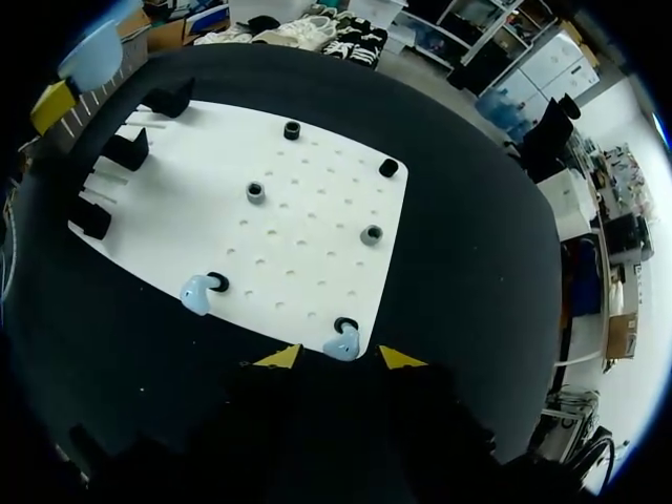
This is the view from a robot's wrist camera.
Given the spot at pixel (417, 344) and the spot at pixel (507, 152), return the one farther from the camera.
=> The spot at pixel (507, 152) is further.
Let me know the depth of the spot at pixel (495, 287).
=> Looks like 7 inches.
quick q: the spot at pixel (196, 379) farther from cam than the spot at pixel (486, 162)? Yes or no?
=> No
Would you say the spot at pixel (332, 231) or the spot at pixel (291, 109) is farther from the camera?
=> The farther one is the spot at pixel (291, 109).
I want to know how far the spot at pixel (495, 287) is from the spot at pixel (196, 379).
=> About 11 inches.
